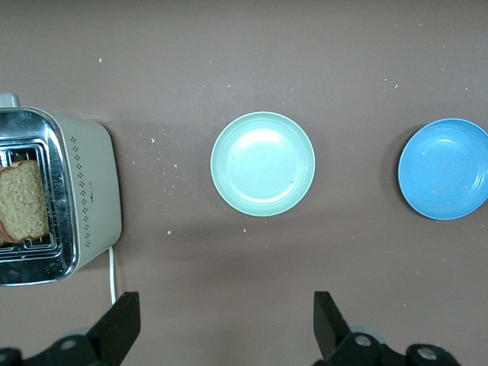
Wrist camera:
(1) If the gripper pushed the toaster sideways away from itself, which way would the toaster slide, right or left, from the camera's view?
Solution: left
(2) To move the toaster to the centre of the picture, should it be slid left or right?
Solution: right
